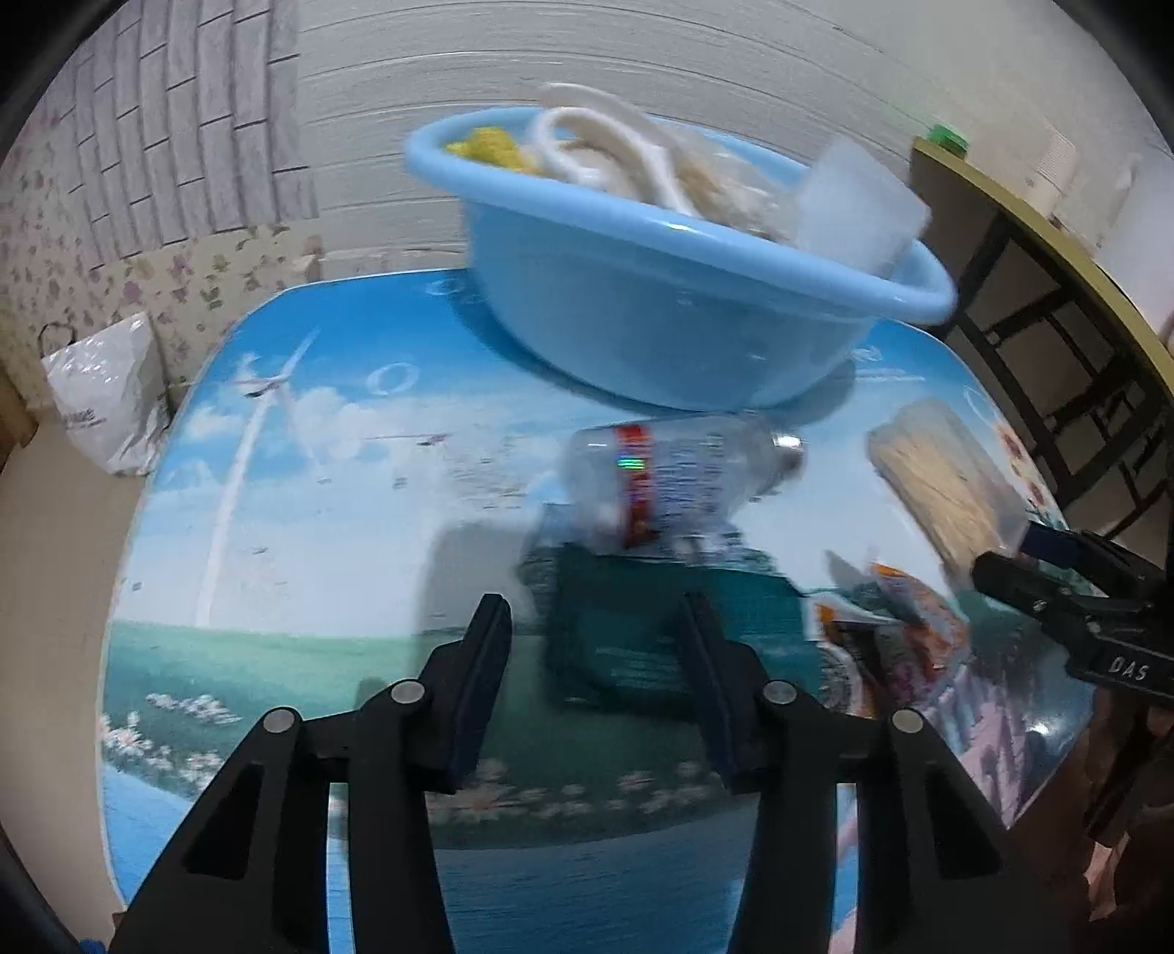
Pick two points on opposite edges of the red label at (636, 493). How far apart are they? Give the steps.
True size ≈ 3.5 cm
Endpoints: (632, 424), (639, 543)
Size in pixels = √((639 - 632)² + (543 - 424)²) = 119 px
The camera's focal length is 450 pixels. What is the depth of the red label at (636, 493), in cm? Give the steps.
Depth = focal length × true size / size in pixels = 450 × 3.5 / 119 = 13.2 cm
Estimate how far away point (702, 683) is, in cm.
9.0
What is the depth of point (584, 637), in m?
0.122
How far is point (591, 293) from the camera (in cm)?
13.1
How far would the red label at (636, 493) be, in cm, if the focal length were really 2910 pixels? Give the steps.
Depth = focal length × true size / size in pixels = 2910 × 3.5 / 119 = 85.6 cm
